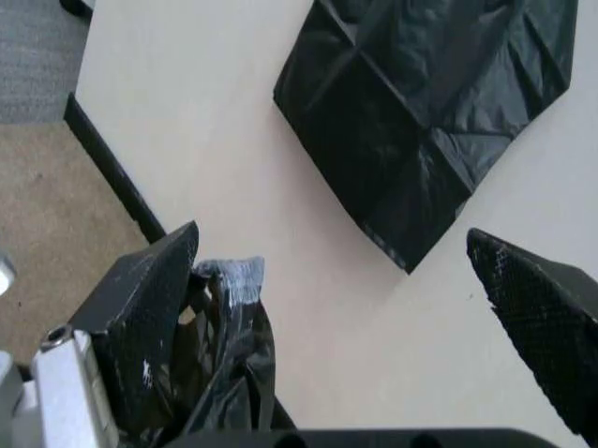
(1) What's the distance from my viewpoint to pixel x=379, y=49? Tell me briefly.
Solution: I'd estimate 0.366 meters.
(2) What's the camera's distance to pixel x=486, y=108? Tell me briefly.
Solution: Roughly 0.335 meters.
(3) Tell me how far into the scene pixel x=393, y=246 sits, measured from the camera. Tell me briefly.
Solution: Approximately 0.393 meters.
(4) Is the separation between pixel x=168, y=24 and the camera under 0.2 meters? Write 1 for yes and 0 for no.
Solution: 0
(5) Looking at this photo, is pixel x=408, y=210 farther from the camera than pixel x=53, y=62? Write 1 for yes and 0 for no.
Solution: 0
